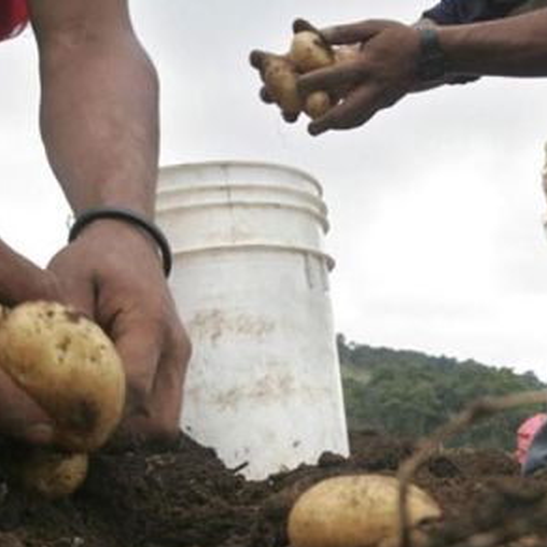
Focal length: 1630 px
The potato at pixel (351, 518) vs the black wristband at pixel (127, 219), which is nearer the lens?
the potato
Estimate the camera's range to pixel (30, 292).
0.98 meters
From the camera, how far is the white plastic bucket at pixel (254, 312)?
1.82 meters
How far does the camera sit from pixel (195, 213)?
1.84 meters
